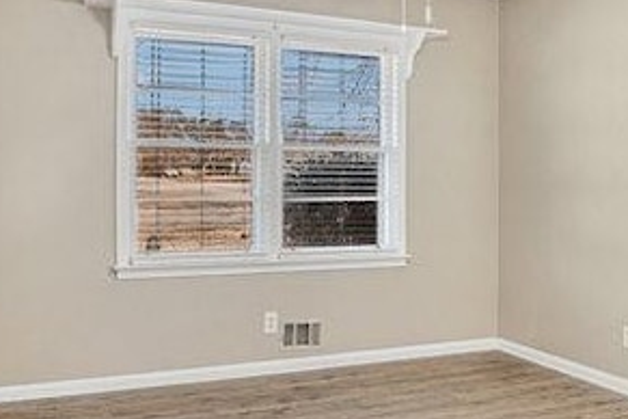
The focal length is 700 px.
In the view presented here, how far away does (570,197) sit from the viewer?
4384 millimetres

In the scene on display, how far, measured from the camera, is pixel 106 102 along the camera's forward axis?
4.10 meters

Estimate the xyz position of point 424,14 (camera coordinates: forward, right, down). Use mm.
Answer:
(4845, 778, -1370)

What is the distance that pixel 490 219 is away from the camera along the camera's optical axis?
504 centimetres

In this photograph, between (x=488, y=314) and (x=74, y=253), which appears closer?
(x=74, y=253)

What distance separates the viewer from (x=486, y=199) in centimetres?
503

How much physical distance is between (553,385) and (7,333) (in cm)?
314

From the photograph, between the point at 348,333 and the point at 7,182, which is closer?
the point at 7,182

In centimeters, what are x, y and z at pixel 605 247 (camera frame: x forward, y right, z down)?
(411, 175, 23)

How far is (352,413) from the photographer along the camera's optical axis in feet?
12.0

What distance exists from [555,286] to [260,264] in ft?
6.31

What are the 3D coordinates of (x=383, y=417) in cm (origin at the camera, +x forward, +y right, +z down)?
(357, 36, 107)

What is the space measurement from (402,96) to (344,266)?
48.6 inches

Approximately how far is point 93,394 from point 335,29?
2.67 meters

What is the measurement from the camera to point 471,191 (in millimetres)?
4972

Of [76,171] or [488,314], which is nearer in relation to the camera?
[76,171]

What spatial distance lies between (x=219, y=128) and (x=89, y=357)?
1.54 m

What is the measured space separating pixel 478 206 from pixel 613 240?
3.72ft

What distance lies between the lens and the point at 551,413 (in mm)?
3609

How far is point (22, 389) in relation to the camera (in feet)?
12.9

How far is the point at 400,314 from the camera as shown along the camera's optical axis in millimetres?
4745
